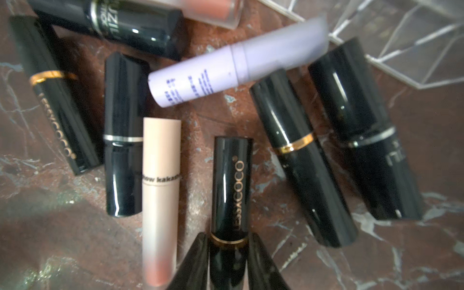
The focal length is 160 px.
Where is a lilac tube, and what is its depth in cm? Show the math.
Location: (238, 70)
Edges: (151, 92), (328, 35)
Apparent size = √((328 - 151)² + (92 - 35)²) = 186 px
Real size ≈ 8.1 cm
Distance = focal length · real size / apparent size = 160 · 8.1 / 186 = 7.0 cm
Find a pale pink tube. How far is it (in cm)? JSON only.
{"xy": [160, 190], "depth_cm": 8.2}
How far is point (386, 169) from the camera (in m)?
0.067
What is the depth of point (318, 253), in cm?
9.4
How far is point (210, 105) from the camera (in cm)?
9.1
